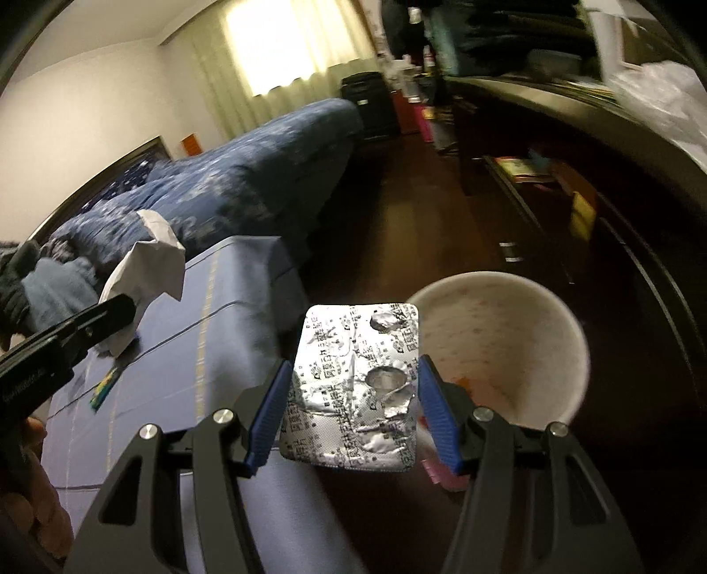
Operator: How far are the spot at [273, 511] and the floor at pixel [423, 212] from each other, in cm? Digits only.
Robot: 130.2
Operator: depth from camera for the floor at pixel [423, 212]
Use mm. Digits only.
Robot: 1247
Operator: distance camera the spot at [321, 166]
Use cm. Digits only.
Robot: 115.0
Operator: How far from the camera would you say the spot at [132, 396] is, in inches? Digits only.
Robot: 8.2
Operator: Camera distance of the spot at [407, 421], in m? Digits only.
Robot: 0.103
